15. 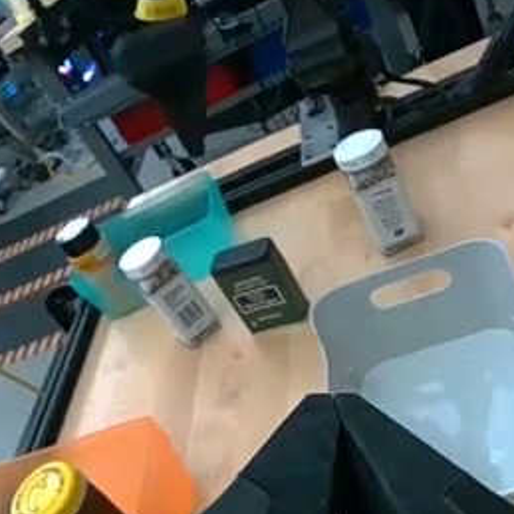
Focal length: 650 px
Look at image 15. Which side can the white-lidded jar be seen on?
right

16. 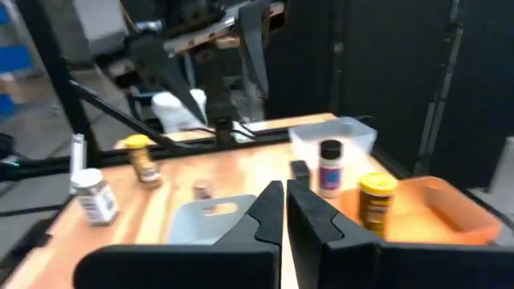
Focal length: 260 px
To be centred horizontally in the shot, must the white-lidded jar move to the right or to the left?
right

